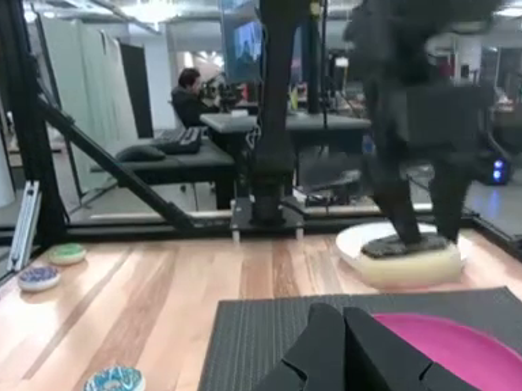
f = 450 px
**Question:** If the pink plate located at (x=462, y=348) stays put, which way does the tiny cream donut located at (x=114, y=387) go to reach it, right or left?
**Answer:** right

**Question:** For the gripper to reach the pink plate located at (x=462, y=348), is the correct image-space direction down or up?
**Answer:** down

